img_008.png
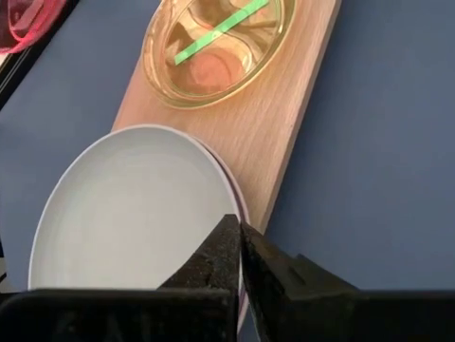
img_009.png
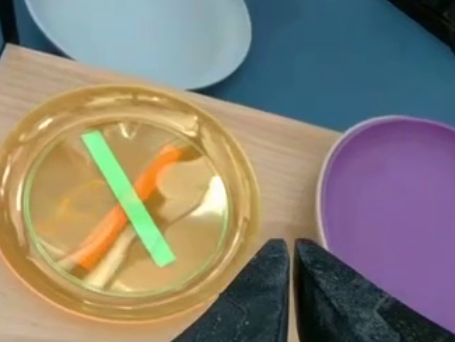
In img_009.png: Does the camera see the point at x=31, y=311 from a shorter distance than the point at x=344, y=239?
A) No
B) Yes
B
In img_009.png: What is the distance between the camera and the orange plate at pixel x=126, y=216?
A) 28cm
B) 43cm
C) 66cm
A
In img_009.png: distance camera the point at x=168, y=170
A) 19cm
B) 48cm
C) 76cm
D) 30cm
D
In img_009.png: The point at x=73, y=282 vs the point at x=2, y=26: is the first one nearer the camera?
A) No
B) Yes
B
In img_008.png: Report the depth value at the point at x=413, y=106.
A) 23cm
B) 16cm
A
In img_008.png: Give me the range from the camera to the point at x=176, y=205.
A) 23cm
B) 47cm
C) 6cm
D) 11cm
A
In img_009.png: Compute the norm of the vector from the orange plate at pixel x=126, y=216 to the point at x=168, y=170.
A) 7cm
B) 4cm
B
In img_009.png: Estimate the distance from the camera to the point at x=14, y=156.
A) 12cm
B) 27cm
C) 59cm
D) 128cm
B
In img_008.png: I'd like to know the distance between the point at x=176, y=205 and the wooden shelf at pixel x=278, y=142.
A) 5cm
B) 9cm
B
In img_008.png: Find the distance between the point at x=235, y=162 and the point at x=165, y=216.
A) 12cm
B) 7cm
B
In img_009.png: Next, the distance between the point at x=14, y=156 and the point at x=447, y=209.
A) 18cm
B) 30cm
B
